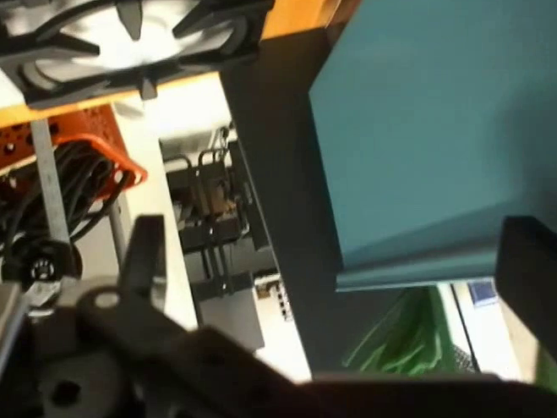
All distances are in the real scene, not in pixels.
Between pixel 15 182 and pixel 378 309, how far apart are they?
0.861 m

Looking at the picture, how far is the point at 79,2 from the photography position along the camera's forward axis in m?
0.273

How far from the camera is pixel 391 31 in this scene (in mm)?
246

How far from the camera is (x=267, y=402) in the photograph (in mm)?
83

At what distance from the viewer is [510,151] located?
17.4 cm

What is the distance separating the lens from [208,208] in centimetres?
304.4

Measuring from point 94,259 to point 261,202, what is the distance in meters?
1.316

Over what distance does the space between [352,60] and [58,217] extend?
714 mm

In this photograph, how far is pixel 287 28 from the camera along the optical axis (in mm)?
404

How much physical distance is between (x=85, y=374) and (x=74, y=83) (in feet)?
0.915

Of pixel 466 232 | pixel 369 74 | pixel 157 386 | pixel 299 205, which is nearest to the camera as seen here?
pixel 157 386

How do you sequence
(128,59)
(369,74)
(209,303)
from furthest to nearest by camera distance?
(209,303), (128,59), (369,74)

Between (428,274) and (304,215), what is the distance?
0.575 feet

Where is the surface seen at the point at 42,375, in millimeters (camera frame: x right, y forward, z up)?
(-37, 98, -26)

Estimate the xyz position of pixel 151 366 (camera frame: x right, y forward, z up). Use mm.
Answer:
(-19, 92, -23)

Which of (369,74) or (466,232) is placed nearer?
(466,232)

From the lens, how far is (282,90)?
1.362 feet

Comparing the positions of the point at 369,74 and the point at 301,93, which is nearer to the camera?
the point at 369,74

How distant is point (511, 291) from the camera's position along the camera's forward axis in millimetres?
148

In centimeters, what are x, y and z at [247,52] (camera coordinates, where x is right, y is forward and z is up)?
(-1.9, 36.1, 9.3)

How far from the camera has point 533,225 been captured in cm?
14.7

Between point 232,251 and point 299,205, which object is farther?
point 232,251

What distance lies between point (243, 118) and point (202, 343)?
1.097ft
